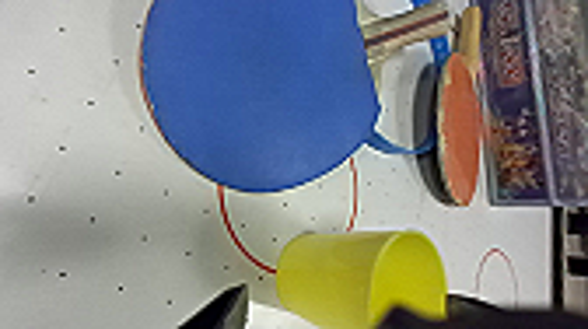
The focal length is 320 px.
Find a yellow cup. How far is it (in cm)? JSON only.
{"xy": [362, 278], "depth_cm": 15.3}
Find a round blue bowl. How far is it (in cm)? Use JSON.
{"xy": [253, 89], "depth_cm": 19.5}
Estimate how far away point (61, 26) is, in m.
0.156
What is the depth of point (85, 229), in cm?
15.3
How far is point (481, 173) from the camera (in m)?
0.410
